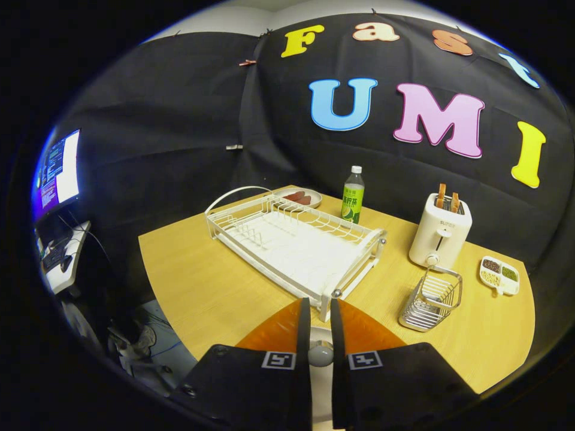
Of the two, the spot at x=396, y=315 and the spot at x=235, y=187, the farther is the spot at x=235, y=187.
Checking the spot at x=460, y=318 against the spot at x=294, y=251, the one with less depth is the spot at x=460, y=318.
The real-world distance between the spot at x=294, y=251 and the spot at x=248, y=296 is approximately 182 mm.
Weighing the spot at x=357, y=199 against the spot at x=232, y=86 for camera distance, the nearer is the spot at x=357, y=199.
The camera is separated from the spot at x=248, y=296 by 322 mm.
